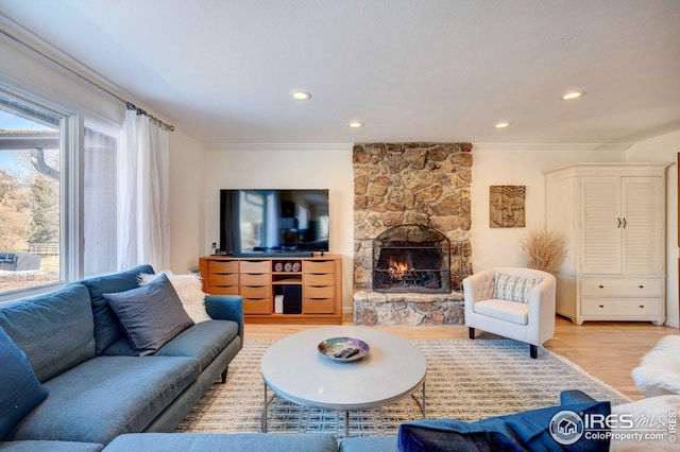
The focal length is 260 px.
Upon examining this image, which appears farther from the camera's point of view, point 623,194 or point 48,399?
point 623,194

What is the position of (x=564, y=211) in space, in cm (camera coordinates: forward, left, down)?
(347, -295, -19)

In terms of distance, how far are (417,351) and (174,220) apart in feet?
9.67

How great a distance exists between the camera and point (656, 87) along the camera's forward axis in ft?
7.08

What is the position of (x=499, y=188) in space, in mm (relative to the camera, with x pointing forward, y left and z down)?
(3775, -2284, -539)

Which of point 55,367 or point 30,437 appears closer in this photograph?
point 30,437

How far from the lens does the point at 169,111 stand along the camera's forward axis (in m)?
2.70

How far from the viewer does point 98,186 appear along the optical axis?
222 cm

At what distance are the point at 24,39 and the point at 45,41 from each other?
3.4 inches

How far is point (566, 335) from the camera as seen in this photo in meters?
2.96

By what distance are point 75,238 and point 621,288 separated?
223 inches

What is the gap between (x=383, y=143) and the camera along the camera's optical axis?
3.72 m

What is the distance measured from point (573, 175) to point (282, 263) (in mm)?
3857

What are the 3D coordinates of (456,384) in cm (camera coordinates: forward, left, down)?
(205, -90, 123)

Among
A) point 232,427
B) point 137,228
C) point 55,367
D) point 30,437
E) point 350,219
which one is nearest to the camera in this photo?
point 30,437

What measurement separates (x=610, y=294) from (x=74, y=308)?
17.0ft

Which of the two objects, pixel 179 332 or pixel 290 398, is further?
pixel 179 332

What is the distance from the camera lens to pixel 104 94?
2182mm

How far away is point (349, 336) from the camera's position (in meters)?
1.91

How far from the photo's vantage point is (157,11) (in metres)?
1.37

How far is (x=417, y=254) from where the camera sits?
12.1ft

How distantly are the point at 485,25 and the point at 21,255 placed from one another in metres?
3.18

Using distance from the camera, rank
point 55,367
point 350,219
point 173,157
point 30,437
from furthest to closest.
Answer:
point 350,219 > point 173,157 > point 55,367 > point 30,437
